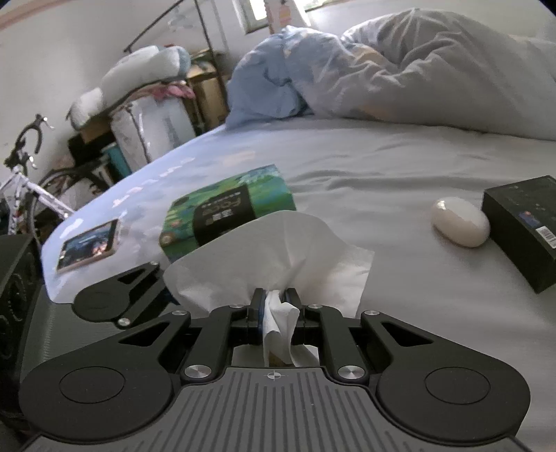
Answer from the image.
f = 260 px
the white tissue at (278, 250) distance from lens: 137 mm
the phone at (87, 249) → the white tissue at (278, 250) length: 393 mm
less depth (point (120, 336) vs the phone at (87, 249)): Point (120, 336)
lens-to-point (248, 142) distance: 625 mm
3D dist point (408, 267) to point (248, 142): 541 mm
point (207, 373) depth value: 54 mm
